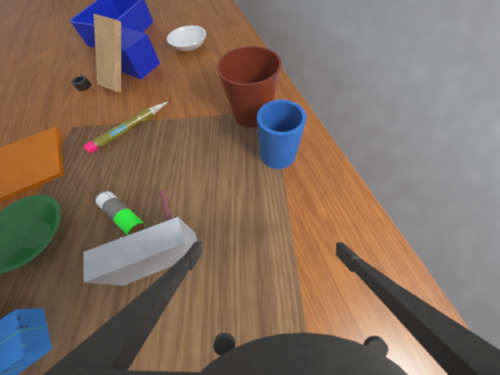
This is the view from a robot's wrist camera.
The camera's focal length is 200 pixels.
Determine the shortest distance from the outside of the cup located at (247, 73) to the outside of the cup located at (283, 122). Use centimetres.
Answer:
2.1 centimeters
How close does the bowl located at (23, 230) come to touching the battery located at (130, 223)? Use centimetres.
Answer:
3.5 centimeters
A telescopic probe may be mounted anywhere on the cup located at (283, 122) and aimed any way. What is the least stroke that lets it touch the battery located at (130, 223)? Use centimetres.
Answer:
16.7 centimeters
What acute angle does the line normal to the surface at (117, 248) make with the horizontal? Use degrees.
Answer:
90 degrees
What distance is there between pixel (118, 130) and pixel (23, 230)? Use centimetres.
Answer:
17.1 centimeters
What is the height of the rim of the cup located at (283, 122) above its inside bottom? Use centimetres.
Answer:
6.7 centimeters
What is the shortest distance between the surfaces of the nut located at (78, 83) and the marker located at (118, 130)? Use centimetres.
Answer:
14.6 centimeters
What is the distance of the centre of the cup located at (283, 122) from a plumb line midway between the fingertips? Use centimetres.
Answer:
14.7 centimeters
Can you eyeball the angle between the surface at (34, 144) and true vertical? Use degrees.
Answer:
90 degrees
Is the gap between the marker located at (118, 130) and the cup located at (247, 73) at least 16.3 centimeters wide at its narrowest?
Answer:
no
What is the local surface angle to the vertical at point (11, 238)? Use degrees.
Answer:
50 degrees
